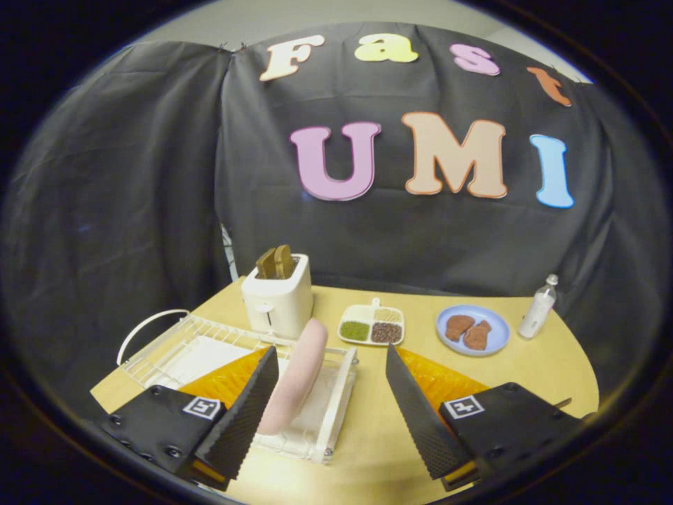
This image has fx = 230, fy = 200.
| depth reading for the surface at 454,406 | 6 cm |
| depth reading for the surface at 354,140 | 69 cm |
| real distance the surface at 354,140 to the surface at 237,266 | 82 cm |
